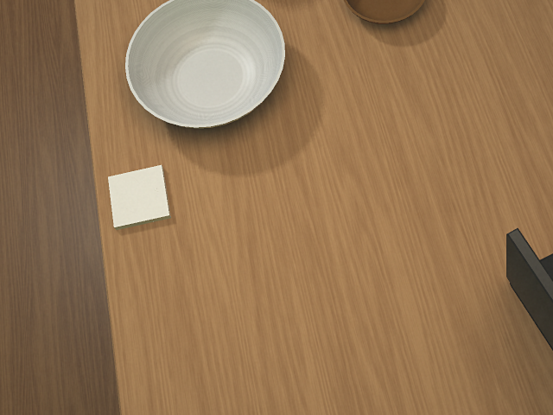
<question>Is the gap between the camera and the tile near (139, 197) smaller than 50 cm? Return a boolean.</question>
<answer>False</answer>
<question>Is the gap between the camera and point (255, 22) smaller than 31 cm? Return a boolean.</question>
<answer>False</answer>
<question>Is the gap between the camera and the bowl near (205, 60) smaller than 120 cm? Return a boolean.</question>
<answer>True</answer>
